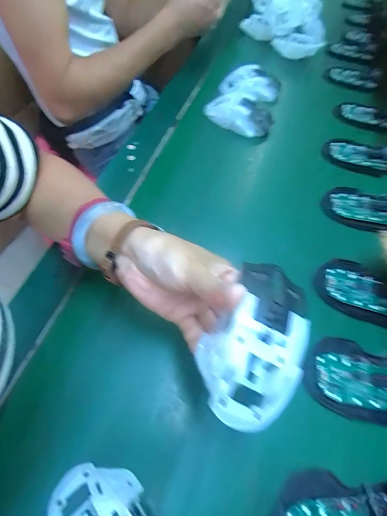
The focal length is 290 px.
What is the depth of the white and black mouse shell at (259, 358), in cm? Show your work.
Endpoints: (250, 263), (250, 433)
True size ≈ 11.6 cm
Size in pixels = 433 - 263 = 170 px
Distance from the camera = focal length · true size / size in pixels = 290 · 11.6 / 170 = 19.8 cm
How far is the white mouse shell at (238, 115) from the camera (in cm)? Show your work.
Endpoints: (206, 104), (267, 134)
True size ≈ 11.3 cm
Size in pixels = √((267 - 206)² + (134 - 104)²) = 68 px
Distance from the camera = focal length · true size / size in pixels = 290 · 11.3 / 68 = 48.2 cm
